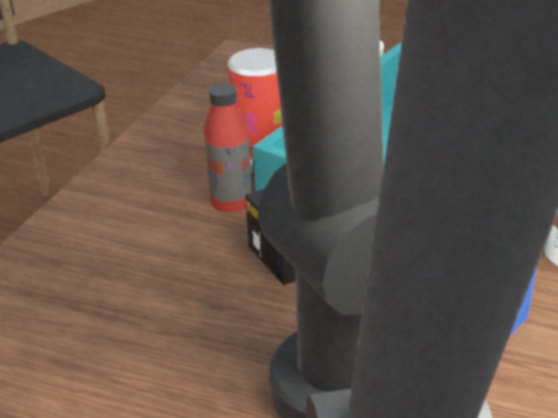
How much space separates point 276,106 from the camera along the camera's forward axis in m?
1.121

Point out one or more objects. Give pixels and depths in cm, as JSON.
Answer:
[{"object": "bottle", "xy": [227, 150], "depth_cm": 98.6}]

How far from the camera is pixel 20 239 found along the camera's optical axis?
1003 millimetres

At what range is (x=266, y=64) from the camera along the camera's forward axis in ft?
3.616

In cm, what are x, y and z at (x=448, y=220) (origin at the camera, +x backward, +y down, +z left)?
(-32.5, 0.4, -6.2)

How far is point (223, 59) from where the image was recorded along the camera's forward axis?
4.515ft

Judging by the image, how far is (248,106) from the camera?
43.87 inches

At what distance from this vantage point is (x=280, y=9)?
560 millimetres

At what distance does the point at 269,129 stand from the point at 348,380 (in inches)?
18.55

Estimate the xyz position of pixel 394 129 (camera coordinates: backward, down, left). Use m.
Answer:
(-0.326, -0.029, -0.042)

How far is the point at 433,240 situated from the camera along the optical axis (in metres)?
0.336

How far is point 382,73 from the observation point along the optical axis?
1185 millimetres
